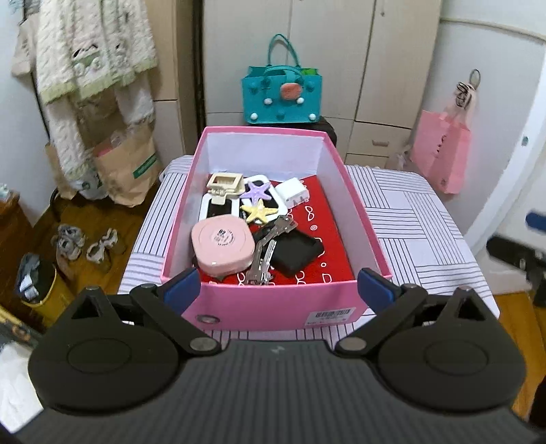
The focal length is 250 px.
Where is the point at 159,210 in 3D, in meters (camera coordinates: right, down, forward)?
(-0.200, -0.001, 0.406)

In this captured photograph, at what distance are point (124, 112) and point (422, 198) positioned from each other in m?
1.292

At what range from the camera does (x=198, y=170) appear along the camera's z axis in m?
0.356

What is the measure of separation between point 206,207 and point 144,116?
1038 millimetres

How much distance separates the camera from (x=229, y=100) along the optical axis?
1084 millimetres

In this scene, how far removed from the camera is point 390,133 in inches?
48.34

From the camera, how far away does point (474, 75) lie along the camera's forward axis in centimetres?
67.4

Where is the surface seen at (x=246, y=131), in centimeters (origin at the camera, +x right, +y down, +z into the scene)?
(-4.9, -13.4, 41.6)

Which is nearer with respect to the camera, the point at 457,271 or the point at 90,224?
the point at 457,271

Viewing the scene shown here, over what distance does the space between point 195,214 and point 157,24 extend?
43.72 inches

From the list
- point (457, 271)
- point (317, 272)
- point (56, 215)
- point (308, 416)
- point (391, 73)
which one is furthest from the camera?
point (56, 215)

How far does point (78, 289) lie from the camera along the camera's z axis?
91.3cm

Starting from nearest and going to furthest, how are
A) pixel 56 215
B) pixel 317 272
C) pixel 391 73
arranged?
pixel 317 272 < pixel 391 73 < pixel 56 215

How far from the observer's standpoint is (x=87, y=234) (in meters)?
1.166

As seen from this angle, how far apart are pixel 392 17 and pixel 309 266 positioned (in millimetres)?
1157

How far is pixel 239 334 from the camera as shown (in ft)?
0.897

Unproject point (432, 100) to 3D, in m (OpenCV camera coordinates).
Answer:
(0.786, -0.549, 1.018)

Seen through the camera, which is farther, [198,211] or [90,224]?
[90,224]

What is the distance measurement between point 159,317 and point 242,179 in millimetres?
347

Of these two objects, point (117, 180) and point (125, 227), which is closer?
point (117, 180)

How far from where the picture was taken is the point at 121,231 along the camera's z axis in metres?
1.222

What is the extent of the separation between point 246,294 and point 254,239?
0.141m

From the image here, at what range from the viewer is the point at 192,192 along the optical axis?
0.324 metres
